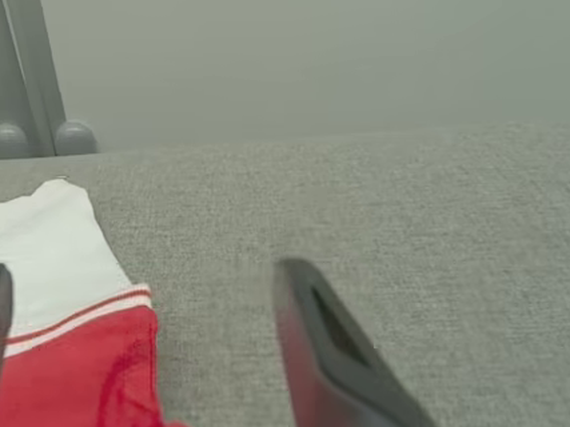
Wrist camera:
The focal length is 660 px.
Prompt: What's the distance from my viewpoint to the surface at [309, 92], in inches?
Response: 24.3 inches

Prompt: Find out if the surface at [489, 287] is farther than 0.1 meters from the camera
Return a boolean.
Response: True

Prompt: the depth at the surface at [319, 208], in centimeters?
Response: 28.3 centimeters

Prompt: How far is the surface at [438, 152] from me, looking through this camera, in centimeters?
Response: 32.2 centimeters

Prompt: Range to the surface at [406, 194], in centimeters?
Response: 29.3 centimeters

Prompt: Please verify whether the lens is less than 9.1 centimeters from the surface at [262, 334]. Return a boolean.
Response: False

